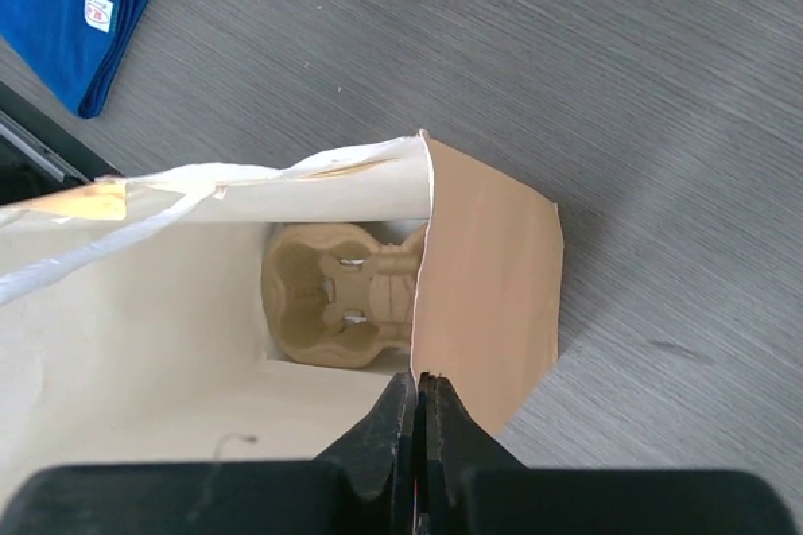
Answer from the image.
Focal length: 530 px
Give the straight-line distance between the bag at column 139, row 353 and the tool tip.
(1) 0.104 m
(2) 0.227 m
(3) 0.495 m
(2)
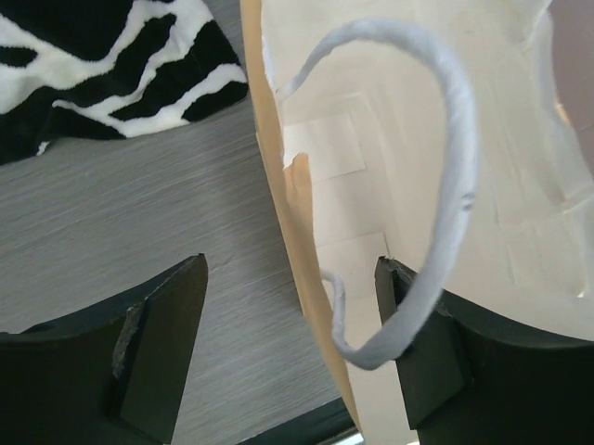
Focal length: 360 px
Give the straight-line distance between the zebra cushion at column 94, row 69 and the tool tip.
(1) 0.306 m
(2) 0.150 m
(1)
